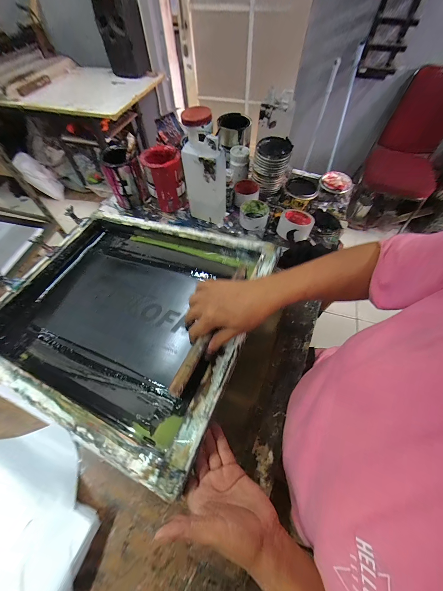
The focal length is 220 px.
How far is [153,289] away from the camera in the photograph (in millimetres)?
515

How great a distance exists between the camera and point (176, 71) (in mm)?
1641

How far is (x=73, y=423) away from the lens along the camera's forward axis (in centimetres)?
34.2

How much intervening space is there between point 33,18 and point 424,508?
2712mm

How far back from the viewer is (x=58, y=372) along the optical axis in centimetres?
43.3

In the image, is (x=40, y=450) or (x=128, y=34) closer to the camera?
(x=40, y=450)

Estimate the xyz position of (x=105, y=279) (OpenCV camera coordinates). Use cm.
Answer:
(-29.4, -4.2, 56.2)

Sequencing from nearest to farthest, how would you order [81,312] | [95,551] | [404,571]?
[404,571], [95,551], [81,312]

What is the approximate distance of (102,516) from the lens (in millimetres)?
365

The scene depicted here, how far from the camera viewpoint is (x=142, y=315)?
0.483 metres

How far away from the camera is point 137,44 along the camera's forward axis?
144.3 cm

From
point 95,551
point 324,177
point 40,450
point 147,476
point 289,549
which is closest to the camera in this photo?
point 289,549

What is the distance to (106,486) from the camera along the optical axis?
1.271 ft

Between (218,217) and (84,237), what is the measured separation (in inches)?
15.21

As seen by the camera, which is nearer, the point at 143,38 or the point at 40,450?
the point at 40,450

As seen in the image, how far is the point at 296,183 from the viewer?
0.749 meters

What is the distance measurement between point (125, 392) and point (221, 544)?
0.252m

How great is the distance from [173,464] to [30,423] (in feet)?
1.123

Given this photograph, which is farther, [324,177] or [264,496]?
[324,177]

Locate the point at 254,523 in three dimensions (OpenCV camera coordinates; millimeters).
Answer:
(38, 261, 253)

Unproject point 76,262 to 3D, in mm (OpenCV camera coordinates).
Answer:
(-406, -92, 619)

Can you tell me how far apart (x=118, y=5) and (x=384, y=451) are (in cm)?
222.8

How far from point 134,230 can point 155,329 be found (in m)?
0.328
